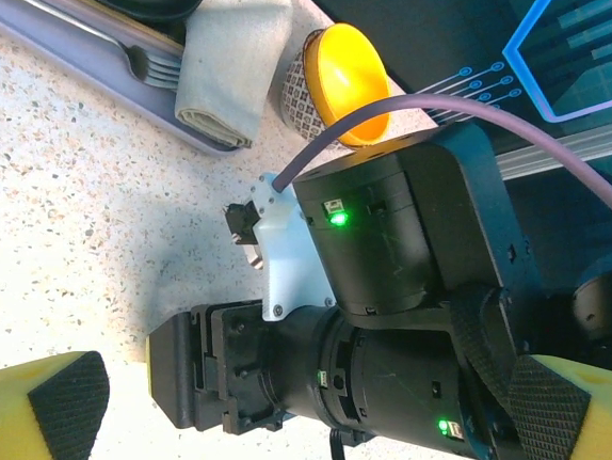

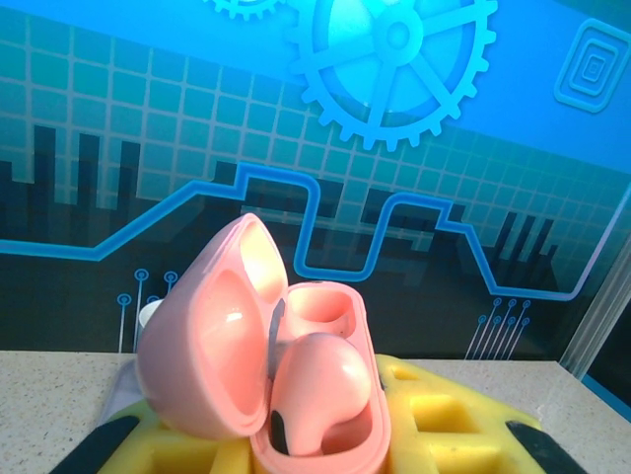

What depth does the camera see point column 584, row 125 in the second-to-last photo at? about 69.8 centimeters
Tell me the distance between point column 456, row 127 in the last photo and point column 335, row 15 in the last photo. about 23.3 centimeters
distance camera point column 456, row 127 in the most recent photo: about 55.5 centimeters
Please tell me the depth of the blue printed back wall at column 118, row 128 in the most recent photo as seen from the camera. about 43.6 centimeters
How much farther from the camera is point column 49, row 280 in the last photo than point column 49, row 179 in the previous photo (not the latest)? 23.3 centimeters
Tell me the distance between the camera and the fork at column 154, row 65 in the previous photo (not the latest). about 30.1 centimeters
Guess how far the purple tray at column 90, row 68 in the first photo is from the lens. about 26.9 centimeters
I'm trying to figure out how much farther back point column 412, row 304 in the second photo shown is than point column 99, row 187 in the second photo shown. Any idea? about 20.5 centimeters
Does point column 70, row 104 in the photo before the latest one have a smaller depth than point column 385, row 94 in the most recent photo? yes
